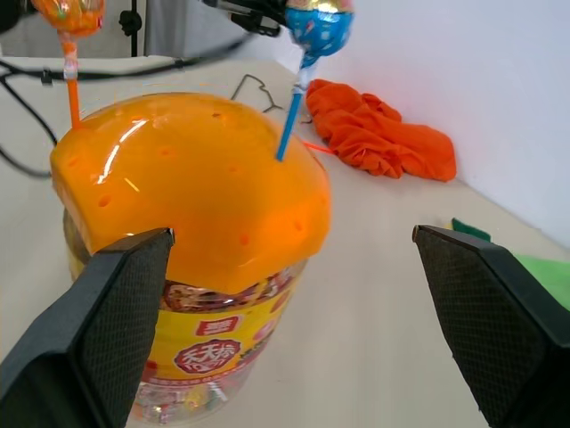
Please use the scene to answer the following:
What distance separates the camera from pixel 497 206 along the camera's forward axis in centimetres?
68.2

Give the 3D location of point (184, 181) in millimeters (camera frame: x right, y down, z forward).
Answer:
(-39, -12, 145)

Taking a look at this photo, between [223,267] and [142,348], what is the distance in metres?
0.062

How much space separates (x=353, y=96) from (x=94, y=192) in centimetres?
62.1

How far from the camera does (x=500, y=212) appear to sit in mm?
663

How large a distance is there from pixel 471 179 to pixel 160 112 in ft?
2.306

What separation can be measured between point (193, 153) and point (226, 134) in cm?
2.3

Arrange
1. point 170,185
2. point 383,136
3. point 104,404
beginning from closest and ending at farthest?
point 104,404, point 170,185, point 383,136

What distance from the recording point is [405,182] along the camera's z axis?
64.3 cm

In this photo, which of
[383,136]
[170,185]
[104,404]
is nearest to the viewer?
[104,404]

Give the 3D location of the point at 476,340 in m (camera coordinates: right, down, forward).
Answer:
(0.041, 0.027, 0.072)

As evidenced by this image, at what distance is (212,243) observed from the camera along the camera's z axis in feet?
0.453

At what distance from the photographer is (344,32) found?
13.8cm

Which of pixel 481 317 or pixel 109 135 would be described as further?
pixel 109 135

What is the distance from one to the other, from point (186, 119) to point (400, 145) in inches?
21.26

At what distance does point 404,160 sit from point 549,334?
62.5 cm

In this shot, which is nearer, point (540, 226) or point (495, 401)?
point (495, 401)

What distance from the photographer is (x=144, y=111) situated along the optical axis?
6.80 inches

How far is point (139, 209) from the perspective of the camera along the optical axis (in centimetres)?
13.6

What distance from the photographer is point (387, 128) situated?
639 mm

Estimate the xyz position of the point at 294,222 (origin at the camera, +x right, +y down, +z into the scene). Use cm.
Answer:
(0.7, 0.5, 15.9)

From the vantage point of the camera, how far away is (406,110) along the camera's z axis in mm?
767

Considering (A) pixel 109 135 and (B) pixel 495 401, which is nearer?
(B) pixel 495 401
